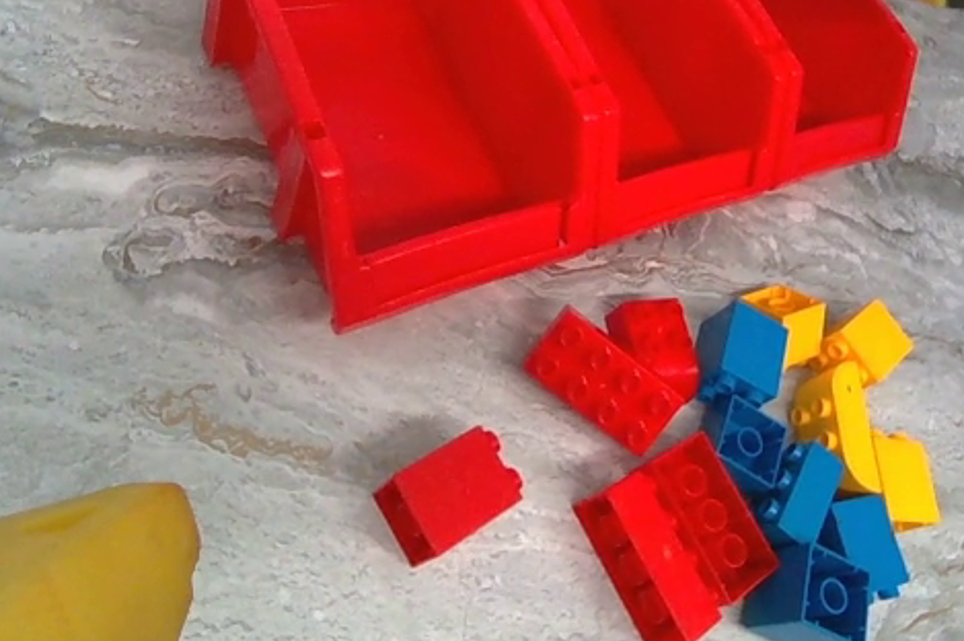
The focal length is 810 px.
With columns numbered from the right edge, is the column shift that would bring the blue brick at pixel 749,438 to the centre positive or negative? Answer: positive
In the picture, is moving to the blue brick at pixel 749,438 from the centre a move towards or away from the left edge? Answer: away from
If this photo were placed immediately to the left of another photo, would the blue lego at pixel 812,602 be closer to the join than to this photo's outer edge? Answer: yes
